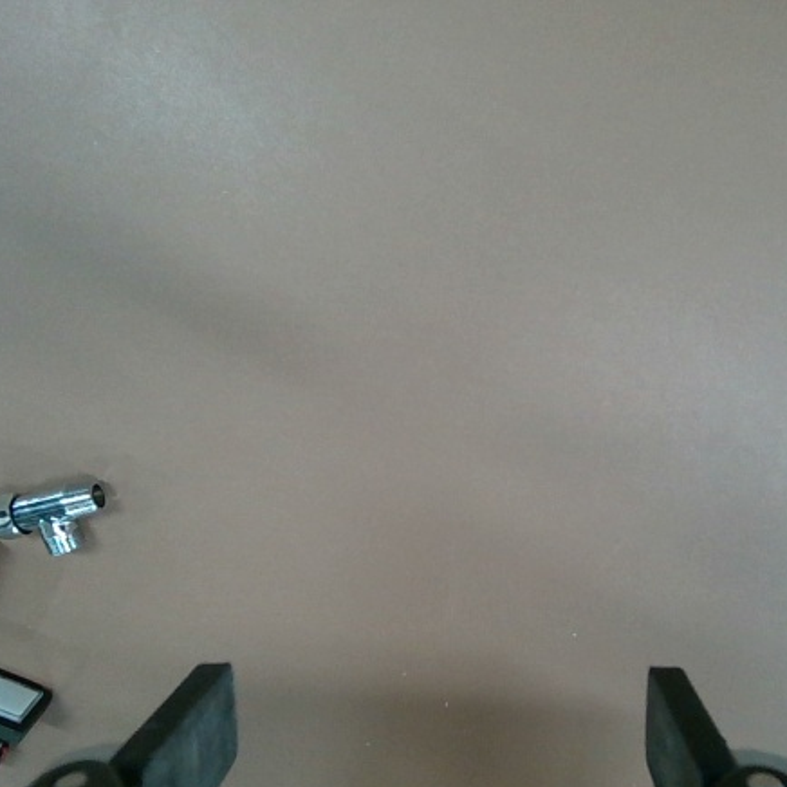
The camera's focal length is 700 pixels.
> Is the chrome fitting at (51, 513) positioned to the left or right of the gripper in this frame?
Left.
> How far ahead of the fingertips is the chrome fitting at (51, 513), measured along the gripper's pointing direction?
Approximately 23.0 centimeters.
